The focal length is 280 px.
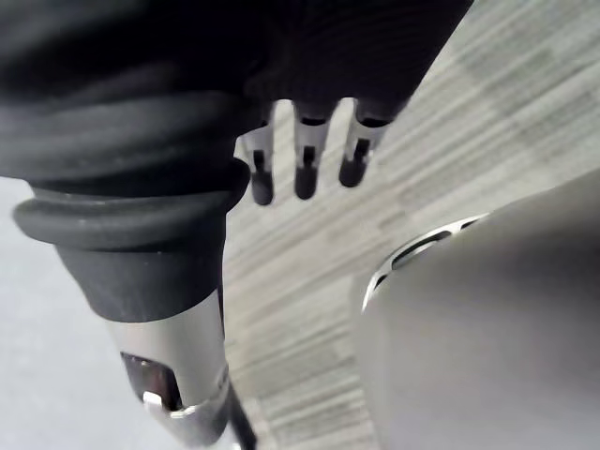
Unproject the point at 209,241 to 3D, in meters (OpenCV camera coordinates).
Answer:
(-0.018, 0.002, 0.064)

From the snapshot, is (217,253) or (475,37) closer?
(217,253)

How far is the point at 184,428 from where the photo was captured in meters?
0.08

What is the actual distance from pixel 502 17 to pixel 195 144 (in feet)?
2.47

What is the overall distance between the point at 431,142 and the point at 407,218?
0.15 m

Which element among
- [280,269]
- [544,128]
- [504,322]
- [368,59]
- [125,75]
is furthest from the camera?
[280,269]

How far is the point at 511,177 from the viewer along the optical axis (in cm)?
47.8

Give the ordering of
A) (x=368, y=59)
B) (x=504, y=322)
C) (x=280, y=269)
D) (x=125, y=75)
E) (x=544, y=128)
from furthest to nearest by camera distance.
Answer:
1. (x=280, y=269)
2. (x=544, y=128)
3. (x=504, y=322)
4. (x=368, y=59)
5. (x=125, y=75)

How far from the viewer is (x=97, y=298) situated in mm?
60

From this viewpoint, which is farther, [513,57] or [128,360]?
[513,57]

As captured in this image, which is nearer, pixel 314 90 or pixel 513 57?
pixel 314 90

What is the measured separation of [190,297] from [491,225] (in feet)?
0.47

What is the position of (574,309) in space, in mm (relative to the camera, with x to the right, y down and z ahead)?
(92, 25, 89)

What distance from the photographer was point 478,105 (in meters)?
0.50

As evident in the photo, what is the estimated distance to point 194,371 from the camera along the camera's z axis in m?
0.07

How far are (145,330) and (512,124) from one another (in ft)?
2.05

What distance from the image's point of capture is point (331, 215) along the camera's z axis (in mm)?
599

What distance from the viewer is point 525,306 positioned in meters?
0.10

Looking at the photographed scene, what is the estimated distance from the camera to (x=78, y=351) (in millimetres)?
503

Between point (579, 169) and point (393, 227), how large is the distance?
0.30 metres

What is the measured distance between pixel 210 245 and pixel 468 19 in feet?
2.39

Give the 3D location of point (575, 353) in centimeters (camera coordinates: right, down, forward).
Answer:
(8.7, 3.7, 8.4)

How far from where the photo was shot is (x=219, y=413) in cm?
8.5
